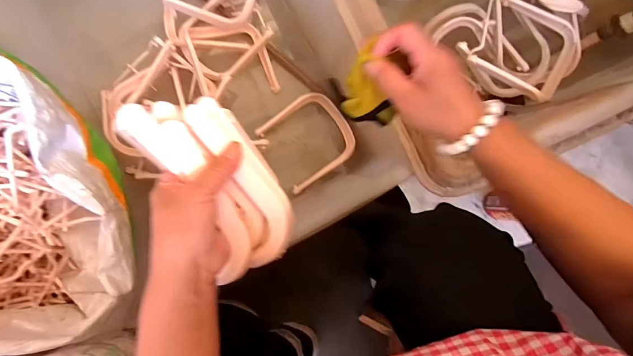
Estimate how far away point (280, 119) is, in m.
0.73
